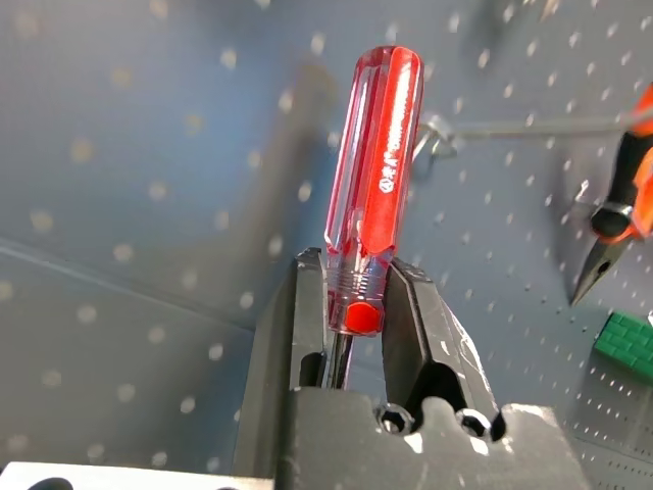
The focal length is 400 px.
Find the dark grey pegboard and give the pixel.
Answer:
(153, 153)

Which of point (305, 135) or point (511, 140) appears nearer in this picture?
point (305, 135)

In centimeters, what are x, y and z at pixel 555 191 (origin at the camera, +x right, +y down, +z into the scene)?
(15.6, -3.8, 27.0)

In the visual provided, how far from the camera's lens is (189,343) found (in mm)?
158

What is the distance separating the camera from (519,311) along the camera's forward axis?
270 mm

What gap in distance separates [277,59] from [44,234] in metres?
0.11

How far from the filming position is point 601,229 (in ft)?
0.93

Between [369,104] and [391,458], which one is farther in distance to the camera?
[369,104]

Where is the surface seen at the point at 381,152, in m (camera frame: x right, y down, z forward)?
(0.023, -0.040, 0.166)

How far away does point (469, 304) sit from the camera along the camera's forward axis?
244mm

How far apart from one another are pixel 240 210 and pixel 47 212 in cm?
6.5

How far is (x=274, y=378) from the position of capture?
0.11 metres

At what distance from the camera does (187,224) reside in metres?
0.15

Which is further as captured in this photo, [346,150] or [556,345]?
[556,345]

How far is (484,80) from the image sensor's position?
0.719 feet

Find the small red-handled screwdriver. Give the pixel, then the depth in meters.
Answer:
(375,174), 0.168 meters

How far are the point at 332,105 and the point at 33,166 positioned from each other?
0.11m

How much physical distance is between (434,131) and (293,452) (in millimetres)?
176

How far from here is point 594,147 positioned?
0.28 meters
